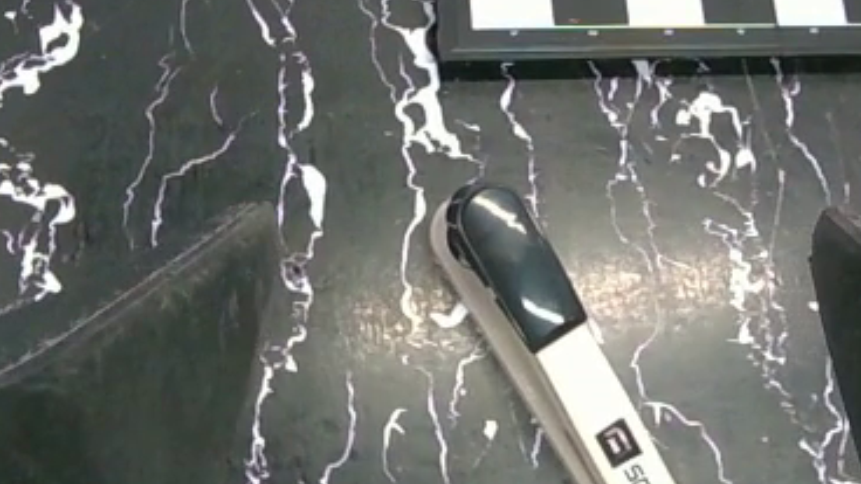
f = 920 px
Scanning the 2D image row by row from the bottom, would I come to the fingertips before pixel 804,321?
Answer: No
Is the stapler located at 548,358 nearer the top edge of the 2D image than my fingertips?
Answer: No
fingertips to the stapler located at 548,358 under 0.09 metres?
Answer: No
